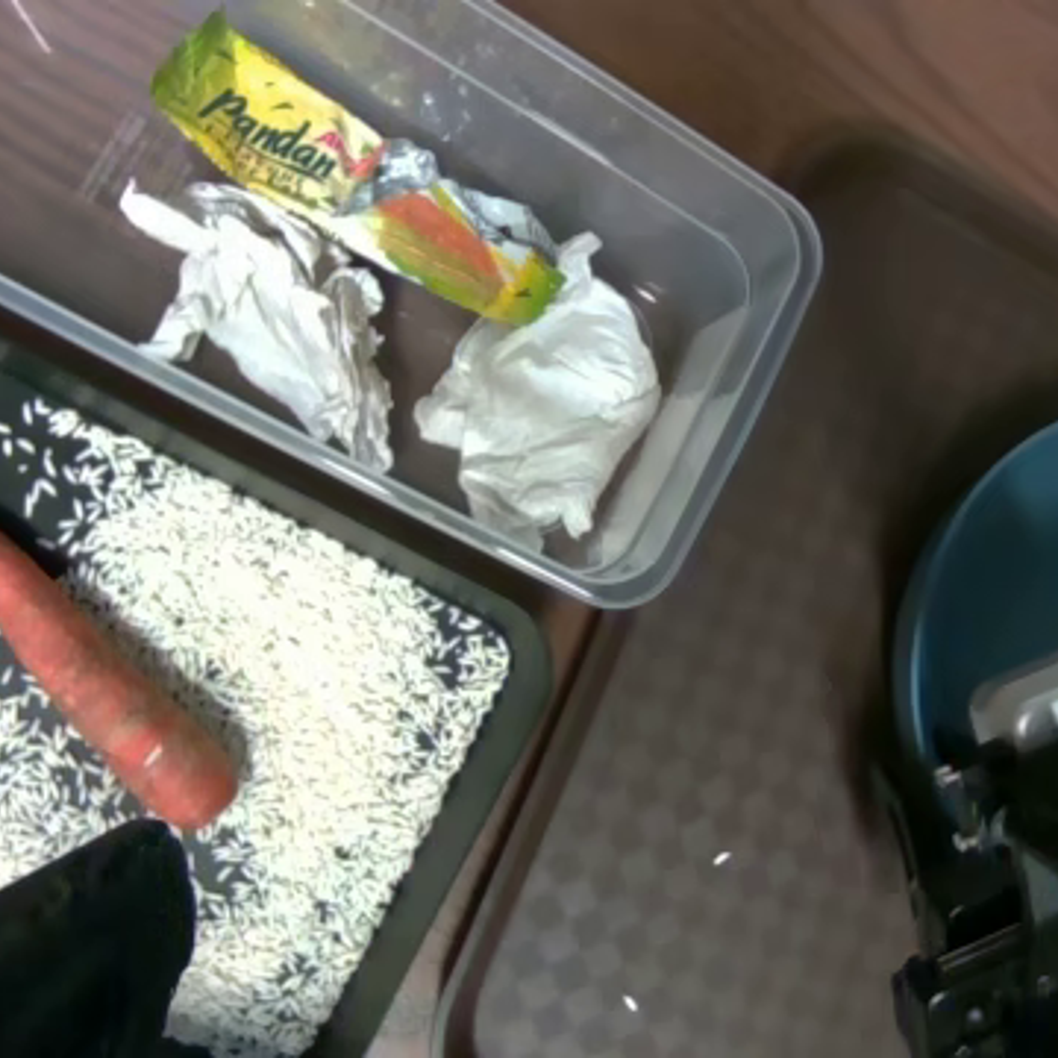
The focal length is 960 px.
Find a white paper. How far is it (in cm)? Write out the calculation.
Location: (289, 318)
Edges: (239, 364), (308, 225)
Span in pixels = sqrt((308 - 239)^2 + (364 - 225)^2) = 155 px
Real span: about 5.2 cm
Distance = focal length * real span / span in pixels = 960 * 5.2 / 155 = 32.2 cm
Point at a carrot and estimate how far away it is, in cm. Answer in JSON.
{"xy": [166, 759], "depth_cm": 29.3}
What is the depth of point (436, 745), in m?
0.337
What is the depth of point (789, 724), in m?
0.371
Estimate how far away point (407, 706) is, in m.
0.334
